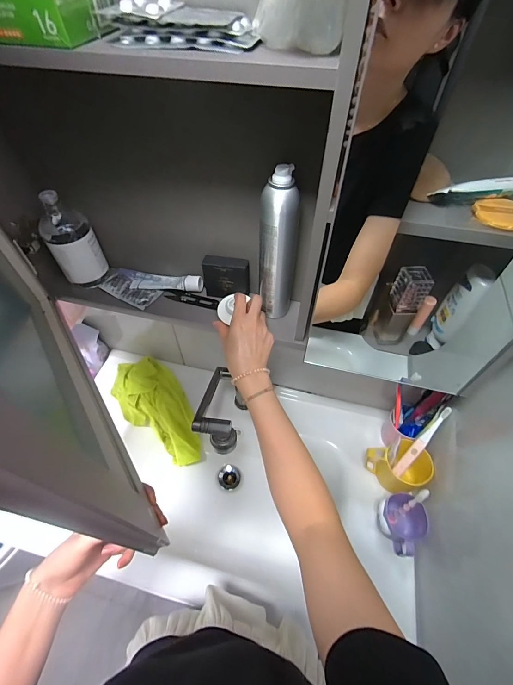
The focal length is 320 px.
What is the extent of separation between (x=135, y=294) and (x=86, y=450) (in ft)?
0.953

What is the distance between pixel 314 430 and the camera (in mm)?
919

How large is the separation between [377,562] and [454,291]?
1.828 ft

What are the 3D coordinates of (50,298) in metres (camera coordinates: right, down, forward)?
(-0.358, -0.076, 0.552)

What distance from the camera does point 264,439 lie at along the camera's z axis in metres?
0.439

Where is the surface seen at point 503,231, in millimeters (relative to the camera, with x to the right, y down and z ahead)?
(238, -107, 307)

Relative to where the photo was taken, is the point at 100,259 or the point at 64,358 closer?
the point at 64,358

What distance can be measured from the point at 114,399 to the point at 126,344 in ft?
0.570

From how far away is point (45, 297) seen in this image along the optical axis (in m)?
0.525

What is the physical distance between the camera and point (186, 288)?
57.4 centimetres

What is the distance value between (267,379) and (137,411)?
0.483m

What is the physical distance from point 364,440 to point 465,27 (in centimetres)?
80.2

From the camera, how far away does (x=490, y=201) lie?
332 mm

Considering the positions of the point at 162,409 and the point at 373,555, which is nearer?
the point at 373,555

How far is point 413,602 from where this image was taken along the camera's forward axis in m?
0.599

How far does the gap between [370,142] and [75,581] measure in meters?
0.814

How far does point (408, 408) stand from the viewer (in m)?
0.731

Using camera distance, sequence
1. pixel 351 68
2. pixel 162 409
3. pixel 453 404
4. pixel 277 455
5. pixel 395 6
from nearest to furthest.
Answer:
pixel 351 68 < pixel 277 455 < pixel 395 6 < pixel 453 404 < pixel 162 409

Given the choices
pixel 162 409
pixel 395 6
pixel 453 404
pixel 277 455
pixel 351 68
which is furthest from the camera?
pixel 162 409

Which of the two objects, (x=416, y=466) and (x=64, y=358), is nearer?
(x=64, y=358)

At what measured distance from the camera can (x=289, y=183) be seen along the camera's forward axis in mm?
378

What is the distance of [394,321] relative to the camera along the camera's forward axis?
0.471 m

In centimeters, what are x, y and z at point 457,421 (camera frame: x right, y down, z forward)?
(39.5, 15.6, 62.6)
